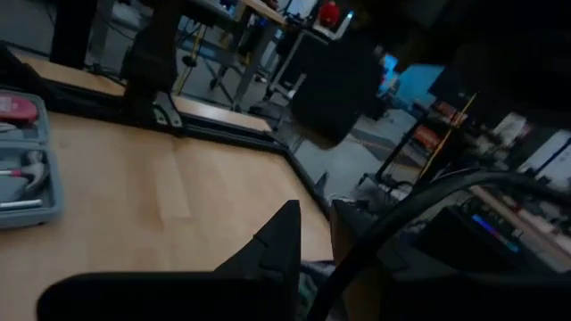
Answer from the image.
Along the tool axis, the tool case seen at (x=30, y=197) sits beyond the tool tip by 192 mm.
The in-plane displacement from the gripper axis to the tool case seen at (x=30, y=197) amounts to 301 mm to the left and 95 mm down.
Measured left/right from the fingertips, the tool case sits 301 mm to the left.
